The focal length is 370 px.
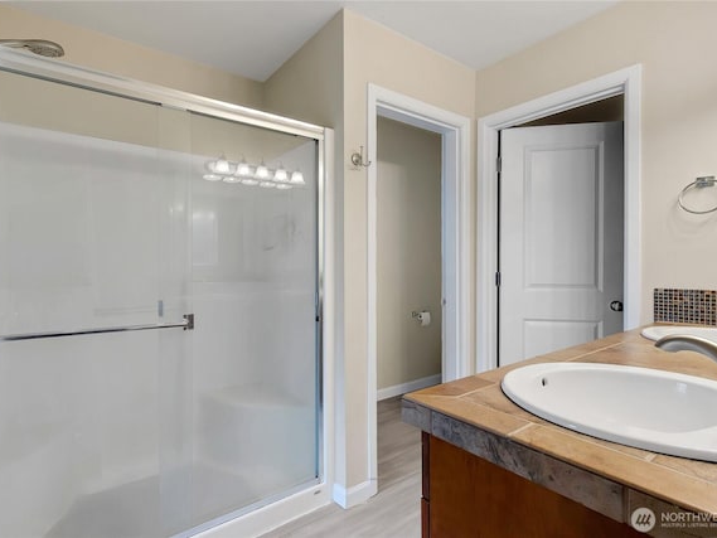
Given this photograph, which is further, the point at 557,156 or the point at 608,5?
the point at 557,156

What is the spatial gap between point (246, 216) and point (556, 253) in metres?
1.81

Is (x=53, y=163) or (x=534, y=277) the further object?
(x=534, y=277)

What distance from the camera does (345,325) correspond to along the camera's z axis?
184 cm

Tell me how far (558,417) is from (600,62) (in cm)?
205

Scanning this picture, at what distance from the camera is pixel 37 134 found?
4.80ft

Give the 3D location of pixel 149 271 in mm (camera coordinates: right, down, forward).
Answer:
(-938, 11, 1607)

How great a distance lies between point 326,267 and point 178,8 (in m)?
1.51

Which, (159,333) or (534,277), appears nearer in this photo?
(159,333)

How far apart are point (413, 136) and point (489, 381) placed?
2.98 meters

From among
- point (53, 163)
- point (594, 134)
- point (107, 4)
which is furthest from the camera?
point (594, 134)

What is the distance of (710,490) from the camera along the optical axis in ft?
1.41

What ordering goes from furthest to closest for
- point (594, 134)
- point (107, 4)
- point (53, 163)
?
point (594, 134)
point (107, 4)
point (53, 163)

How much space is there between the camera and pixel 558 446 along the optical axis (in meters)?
0.53

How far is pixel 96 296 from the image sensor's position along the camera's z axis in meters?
1.55

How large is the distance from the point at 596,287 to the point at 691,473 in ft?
6.41

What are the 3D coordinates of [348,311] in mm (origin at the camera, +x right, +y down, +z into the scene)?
(-54, 216, 1848)

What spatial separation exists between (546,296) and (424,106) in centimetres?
135

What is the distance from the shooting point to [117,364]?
1.59 meters

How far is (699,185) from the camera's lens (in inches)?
64.0

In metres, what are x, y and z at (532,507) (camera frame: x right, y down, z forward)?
(0.28, 0.38, 0.60)

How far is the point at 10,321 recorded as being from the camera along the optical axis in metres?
1.38

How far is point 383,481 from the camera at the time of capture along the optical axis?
202 cm
